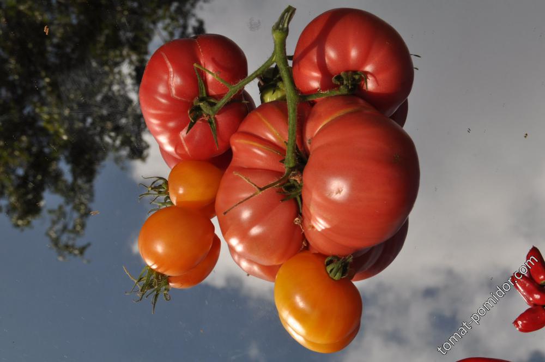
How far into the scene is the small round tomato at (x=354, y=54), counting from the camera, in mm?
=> approximately 399mm
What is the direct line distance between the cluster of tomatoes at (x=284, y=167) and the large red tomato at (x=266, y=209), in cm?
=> approximately 2.9cm
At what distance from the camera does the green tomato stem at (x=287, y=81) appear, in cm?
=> approximately 38.9cm
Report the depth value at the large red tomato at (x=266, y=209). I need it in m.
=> approximately 0.408m
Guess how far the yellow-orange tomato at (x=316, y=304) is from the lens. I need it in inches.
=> approximately 15.9in
